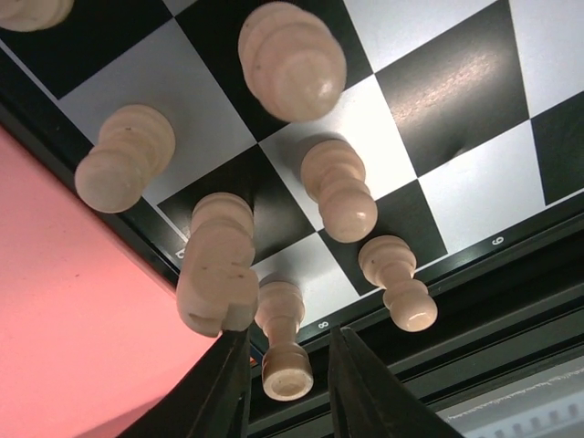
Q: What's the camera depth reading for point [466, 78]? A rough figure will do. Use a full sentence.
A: By my estimate, point [466, 78] is 8 cm from the camera.
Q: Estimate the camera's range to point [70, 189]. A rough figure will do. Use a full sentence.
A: By my estimate, point [70, 189] is 9 cm from the camera.
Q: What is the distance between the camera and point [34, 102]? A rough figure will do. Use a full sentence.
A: Point [34, 102] lies at roughly 8 cm from the camera.
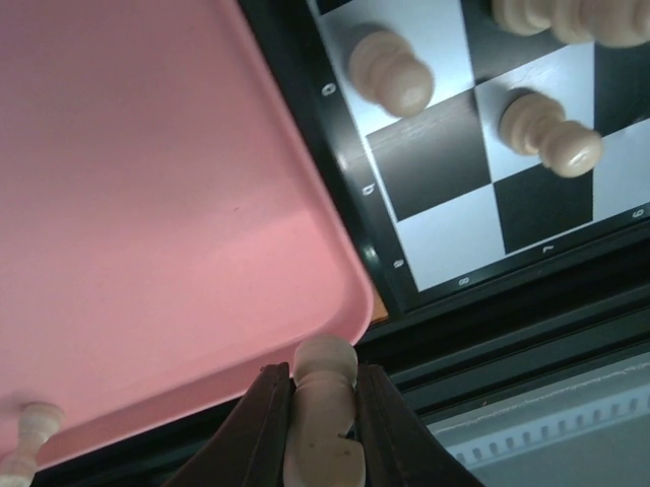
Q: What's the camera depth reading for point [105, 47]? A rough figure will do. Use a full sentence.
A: By my estimate, point [105, 47] is 10 cm from the camera.
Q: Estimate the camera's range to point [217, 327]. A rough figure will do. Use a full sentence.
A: By my estimate, point [217, 327] is 16 cm from the camera.
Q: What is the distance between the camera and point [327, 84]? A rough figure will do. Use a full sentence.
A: Point [327, 84] lies at roughly 10 cm from the camera.
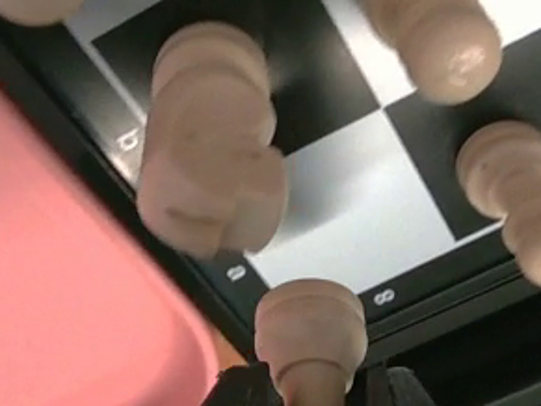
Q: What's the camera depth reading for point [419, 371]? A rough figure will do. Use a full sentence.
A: By my estimate, point [419, 371] is 19 cm from the camera.
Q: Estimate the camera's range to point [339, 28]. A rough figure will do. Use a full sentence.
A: By my estimate, point [339, 28] is 10 cm from the camera.
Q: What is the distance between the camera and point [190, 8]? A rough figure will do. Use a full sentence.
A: Point [190, 8] lies at roughly 10 cm from the camera.
